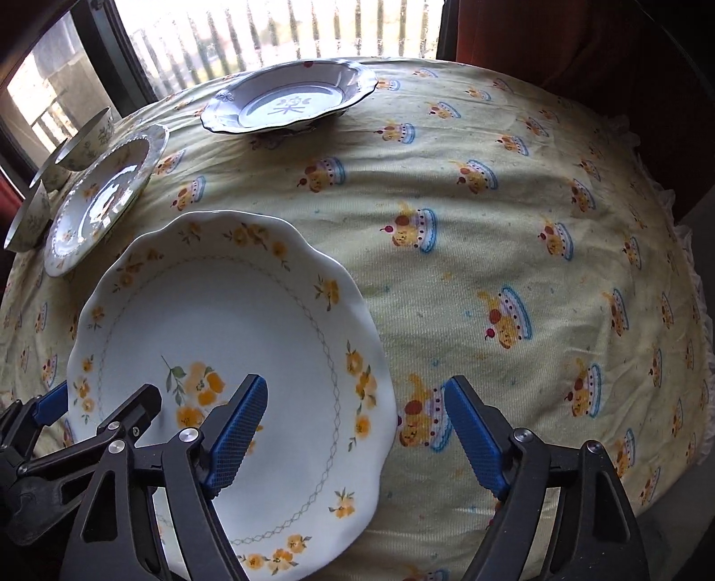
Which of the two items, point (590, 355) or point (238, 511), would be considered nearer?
point (238, 511)

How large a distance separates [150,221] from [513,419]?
31.0 centimetres

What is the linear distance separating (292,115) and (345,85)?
0.069m

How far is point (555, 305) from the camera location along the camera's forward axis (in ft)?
0.491

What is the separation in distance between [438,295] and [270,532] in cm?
16.1

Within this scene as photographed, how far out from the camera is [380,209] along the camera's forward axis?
0.176 m

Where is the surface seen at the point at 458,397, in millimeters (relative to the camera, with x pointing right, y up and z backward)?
(40, -35, -98)

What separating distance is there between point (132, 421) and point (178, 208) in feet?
0.571

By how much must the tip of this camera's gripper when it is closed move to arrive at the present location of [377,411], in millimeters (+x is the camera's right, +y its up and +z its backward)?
(8, -5, 25)

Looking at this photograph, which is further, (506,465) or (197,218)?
(197,218)

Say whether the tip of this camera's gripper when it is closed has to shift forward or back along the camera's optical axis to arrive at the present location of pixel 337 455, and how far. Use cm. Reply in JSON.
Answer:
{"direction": "back", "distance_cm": 1.8}

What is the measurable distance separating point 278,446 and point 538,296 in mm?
180

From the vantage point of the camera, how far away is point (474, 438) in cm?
8.1

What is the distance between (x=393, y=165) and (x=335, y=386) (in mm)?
163

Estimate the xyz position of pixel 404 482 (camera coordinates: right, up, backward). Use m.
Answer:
(0.026, -0.092, -0.121)

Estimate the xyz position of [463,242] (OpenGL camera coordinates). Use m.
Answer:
(0.069, 0.041, -0.165)

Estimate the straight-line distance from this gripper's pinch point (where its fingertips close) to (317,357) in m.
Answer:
0.023

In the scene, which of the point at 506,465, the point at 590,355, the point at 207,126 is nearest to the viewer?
the point at 506,465

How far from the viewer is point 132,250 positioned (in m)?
0.134

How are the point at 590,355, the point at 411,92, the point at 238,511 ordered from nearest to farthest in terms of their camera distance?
the point at 238,511
the point at 590,355
the point at 411,92

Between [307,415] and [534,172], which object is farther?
[534,172]

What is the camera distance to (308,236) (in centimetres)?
17.1

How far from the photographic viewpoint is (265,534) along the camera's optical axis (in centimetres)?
10.0

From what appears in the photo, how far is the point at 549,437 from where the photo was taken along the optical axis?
122mm

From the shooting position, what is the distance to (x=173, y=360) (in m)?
0.143

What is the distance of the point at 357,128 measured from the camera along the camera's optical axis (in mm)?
212

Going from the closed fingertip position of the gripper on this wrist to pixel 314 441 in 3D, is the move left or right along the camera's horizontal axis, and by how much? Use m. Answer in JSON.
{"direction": "left", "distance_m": 0.021}
